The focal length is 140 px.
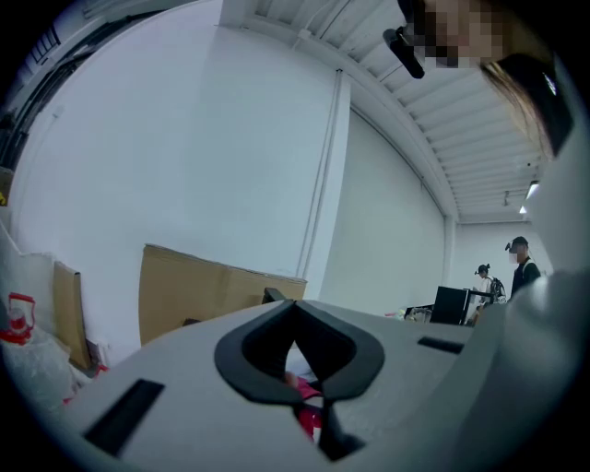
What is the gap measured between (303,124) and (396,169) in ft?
4.473

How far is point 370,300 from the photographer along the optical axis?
1.053 m

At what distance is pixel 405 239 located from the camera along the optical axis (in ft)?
4.362

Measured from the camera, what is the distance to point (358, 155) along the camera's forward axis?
1.024m

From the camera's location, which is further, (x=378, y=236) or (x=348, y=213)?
(x=378, y=236)

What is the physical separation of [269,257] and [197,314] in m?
0.333

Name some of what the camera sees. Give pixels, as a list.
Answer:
- red towel (310, 395)

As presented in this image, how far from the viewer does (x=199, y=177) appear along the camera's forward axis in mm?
425

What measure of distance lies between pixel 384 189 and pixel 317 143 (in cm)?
91.6

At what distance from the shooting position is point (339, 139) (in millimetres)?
671

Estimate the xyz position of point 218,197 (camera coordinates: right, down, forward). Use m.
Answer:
(-0.271, -0.129, 0.455)

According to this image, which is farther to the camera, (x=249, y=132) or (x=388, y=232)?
(x=388, y=232)

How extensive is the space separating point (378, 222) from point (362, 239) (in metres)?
0.265

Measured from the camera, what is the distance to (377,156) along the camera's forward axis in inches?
45.51

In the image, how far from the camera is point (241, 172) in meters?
0.491

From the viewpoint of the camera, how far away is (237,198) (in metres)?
0.482

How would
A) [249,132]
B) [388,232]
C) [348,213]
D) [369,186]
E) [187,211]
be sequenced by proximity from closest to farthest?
[187,211], [249,132], [348,213], [369,186], [388,232]

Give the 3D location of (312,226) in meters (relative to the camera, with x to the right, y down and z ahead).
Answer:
(0.082, -0.031, 0.597)
